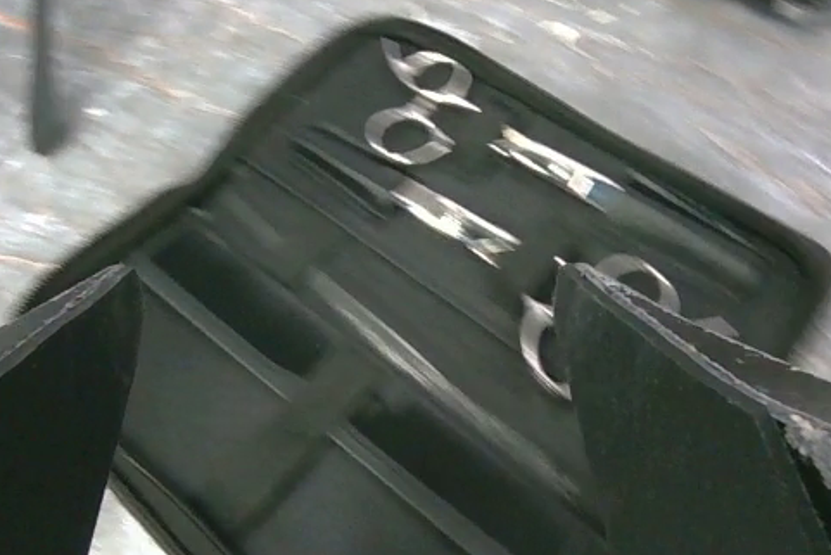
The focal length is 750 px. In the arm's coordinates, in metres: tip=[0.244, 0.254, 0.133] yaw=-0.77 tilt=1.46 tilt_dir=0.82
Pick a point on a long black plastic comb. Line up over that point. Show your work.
Long black plastic comb: pixel (49, 118)
Where the gripper would land: (408, 433)
Error right in the image ~ -0.166 m
Error up in the image ~ 0.158 m
Image right, in the arm's axes = (cos(yaw), sin(yaw)) = (cos(-0.77), sin(-0.77)) = (0.718, -0.696)
Image up, in the arm's axes = (-sin(yaw), cos(yaw)) = (0.696, 0.718)
Move = error right * image right + error up * image up = -0.166 * (0.718, -0.696) + 0.158 * (0.696, 0.718) = (-0.009, 0.229) m
New position = tip + move = (0.244, 0.254) + (-0.009, 0.229) = (0.235, 0.483) m
Length of the move = sqrt((-0.009)**2 + 0.229**2) = 0.229 m
Already lined up (within 0.02 m)? 0.229 >= 0.02, so no
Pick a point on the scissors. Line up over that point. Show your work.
Scissors: pixel (451, 95)
Where the gripper would land: (408, 433)
Error right in the image ~ 0.025 m
Error up in the image ~ 0.132 m
Image right, in the arm's axes = (cos(yaw), sin(yaw)) = (cos(-0.77), sin(-0.77)) = (0.718, -0.696)
Image up, in the arm's axes = (-sin(yaw), cos(yaw)) = (0.696, 0.718)
Move = error right * image right + error up * image up = 0.025 * (0.718, -0.696) + 0.132 * (0.696, 0.718) = (0.110, 0.077) m
New position = tip + move = (0.244, 0.254) + (0.110, 0.077) = (0.354, 0.331) m
Length of the move = sqrt(0.110**2 + 0.077**2) = 0.134 m
Already lined up (within 0.02 m)? 0.134 >= 0.02, so no
